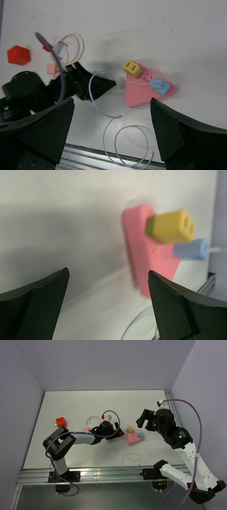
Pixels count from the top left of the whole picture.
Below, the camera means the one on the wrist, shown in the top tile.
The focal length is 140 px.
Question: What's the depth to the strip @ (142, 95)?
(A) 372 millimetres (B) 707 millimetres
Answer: (A)

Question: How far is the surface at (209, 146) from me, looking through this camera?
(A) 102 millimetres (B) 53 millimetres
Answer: (B)

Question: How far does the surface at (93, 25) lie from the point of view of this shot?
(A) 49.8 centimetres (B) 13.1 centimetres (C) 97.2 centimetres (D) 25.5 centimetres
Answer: (A)

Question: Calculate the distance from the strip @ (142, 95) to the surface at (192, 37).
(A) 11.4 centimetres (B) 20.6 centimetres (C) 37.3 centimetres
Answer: (B)

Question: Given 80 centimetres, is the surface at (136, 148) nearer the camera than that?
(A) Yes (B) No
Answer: (A)

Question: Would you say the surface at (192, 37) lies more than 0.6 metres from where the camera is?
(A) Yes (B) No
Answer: (B)

